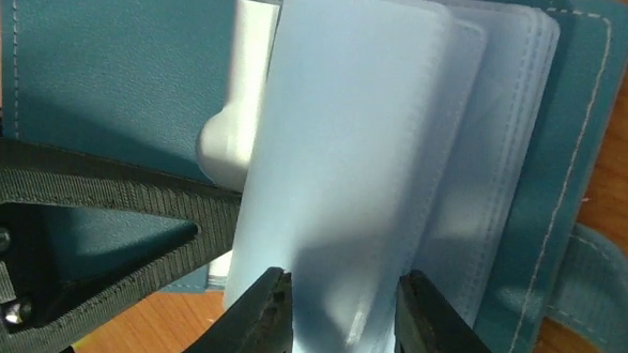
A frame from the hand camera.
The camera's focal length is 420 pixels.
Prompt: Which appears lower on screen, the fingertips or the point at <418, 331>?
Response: the point at <418, 331>

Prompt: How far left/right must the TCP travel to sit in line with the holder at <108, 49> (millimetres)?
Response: left: 64

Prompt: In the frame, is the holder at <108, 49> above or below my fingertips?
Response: above

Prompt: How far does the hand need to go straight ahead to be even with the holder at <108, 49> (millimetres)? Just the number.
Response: 38

